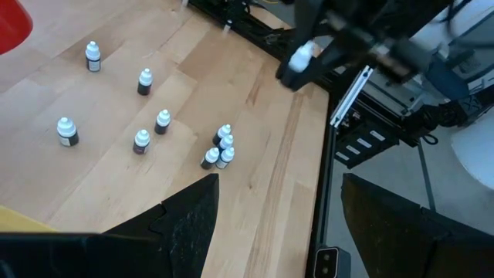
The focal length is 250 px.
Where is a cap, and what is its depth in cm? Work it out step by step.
Position in the image: (65, 127)
Opposite edges: (66, 117), (66, 137)
Size in pixels = 137 - 117 = 20 px
Physical size ~ 2.4 cm
Depth = focal length * physical size / size in pixels = 250 * 2.4 / 20 = 30.0 cm
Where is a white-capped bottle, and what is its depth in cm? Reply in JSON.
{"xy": [227, 154], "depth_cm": 36.6}
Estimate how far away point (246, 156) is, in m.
0.427
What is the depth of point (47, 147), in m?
0.300
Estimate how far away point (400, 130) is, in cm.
66.1
